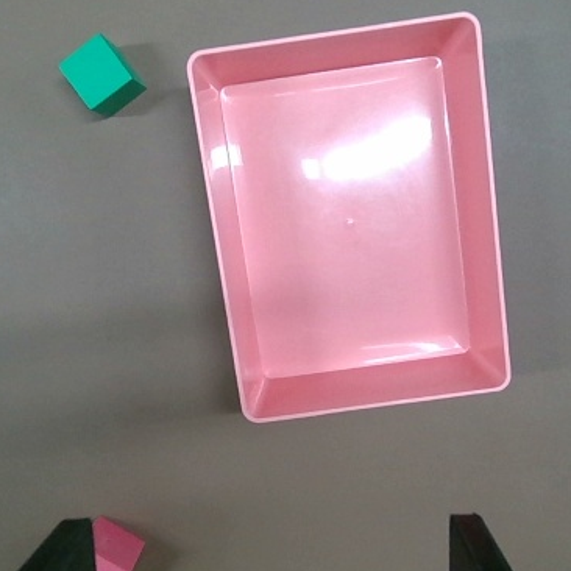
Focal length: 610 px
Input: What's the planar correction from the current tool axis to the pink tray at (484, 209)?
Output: 16.3 cm right / 10.0 cm up.
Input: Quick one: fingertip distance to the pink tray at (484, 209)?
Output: 41.8 cm.
